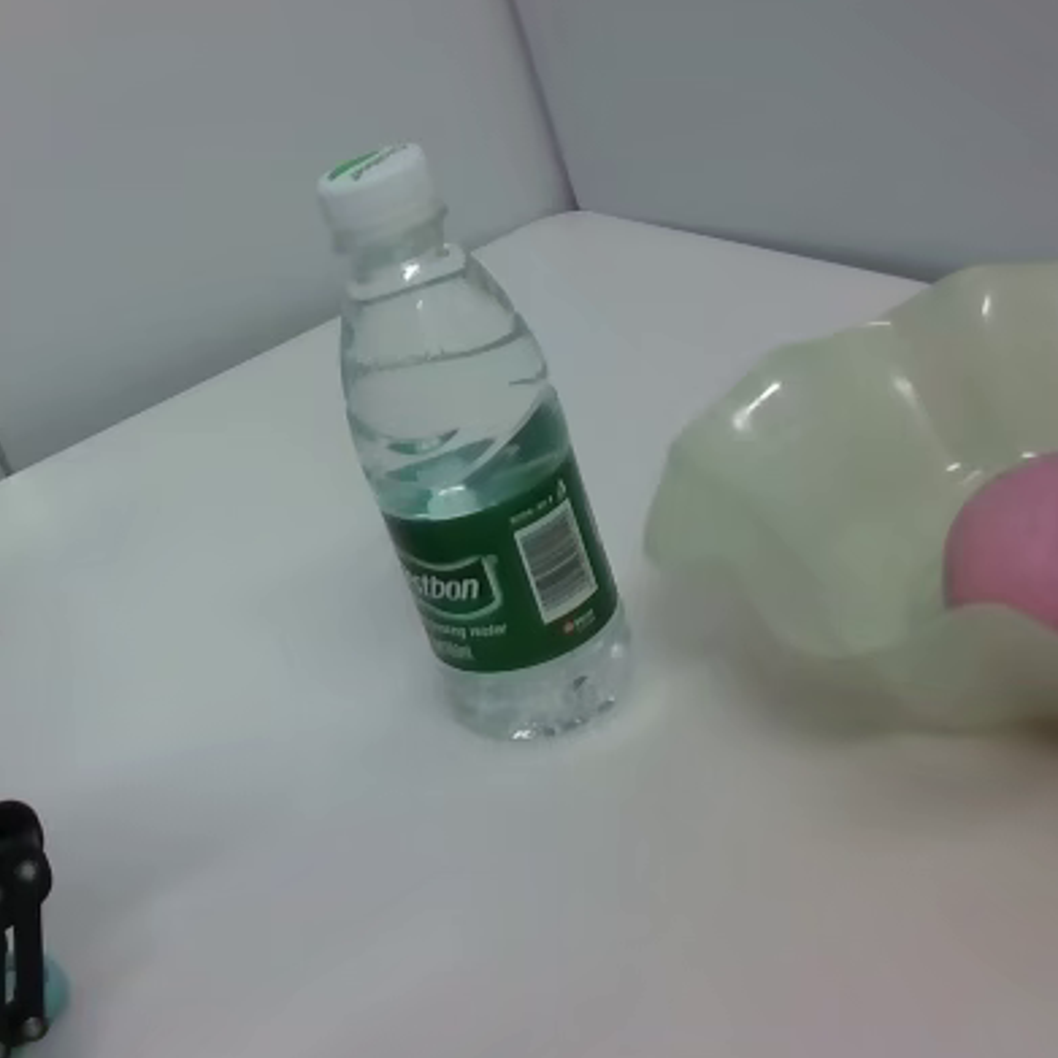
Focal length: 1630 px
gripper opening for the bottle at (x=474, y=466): 0.06 m
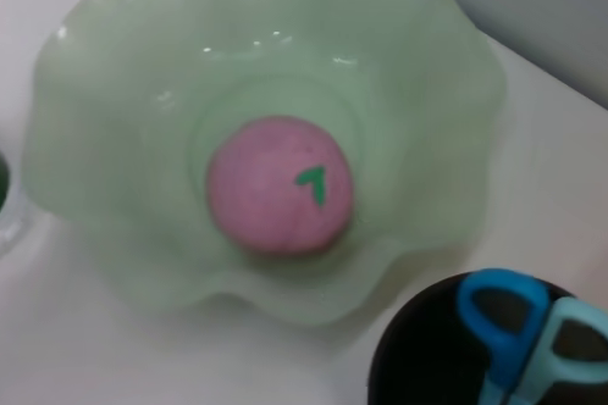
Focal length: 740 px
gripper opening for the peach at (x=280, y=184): 0.06 m
